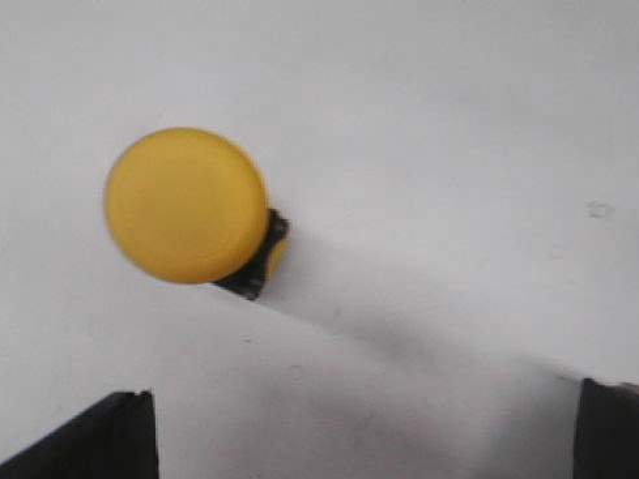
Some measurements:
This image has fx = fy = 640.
how wide the yellow button is? (in inches)
Answer:
about 1.5 inches
The yellow button — depth? (in inches)
Answer:
about 6.0 inches
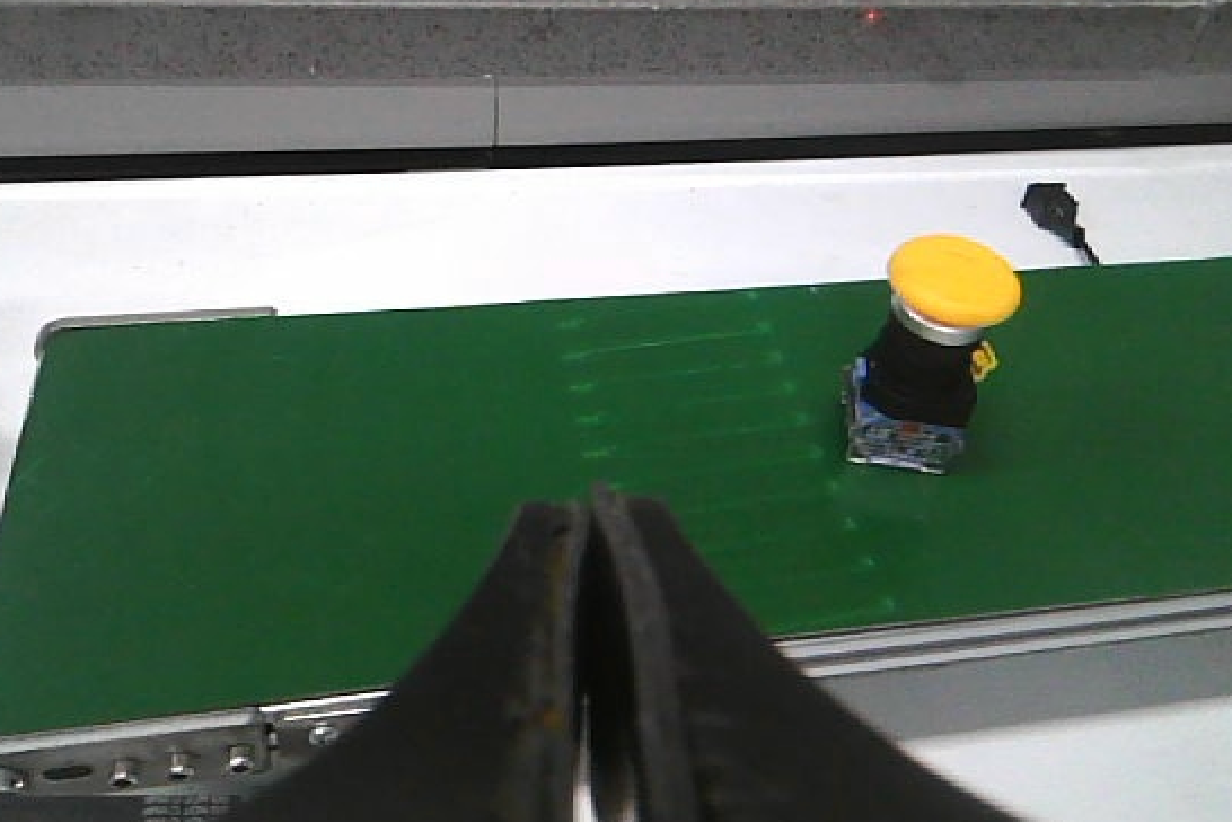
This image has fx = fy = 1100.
how wide the round yellow push button is? (in inches)
Answer:
about 1.5 inches
The round yellow push button — depth? (in inches)
Answer:
about 13.0 inches
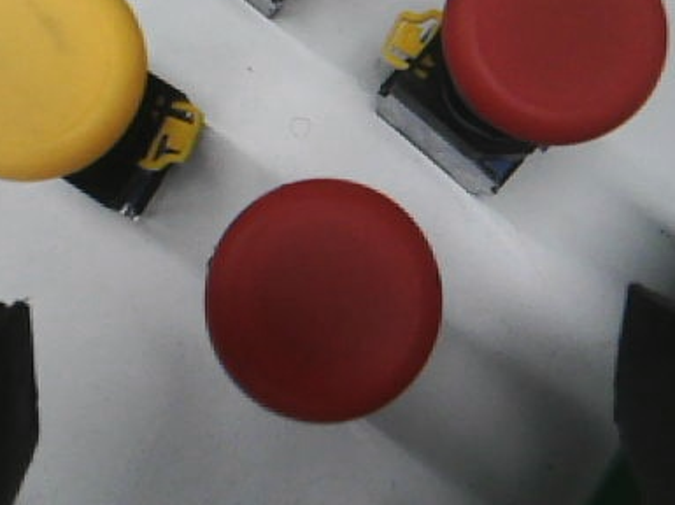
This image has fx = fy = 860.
how wide the red button @ column 321, row 274 is? (in inches)
Answer:
about 1.5 inches
The red button @ column 321, row 274 — depth? (in inches)
Answer:
about 5.4 inches
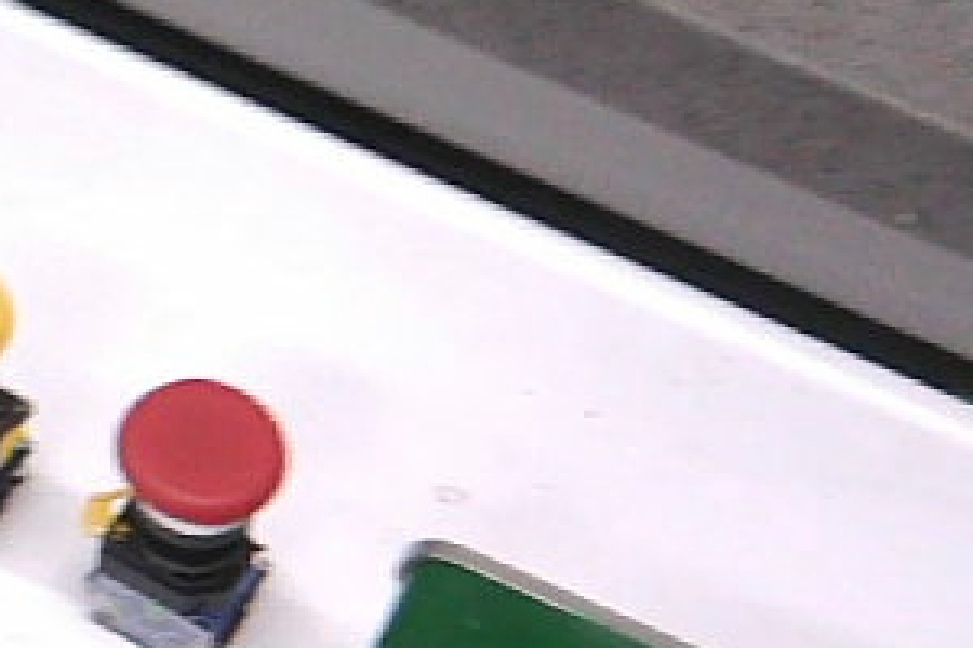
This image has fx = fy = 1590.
The red button — depth? (in inches)
Answer:
about 13.9 inches
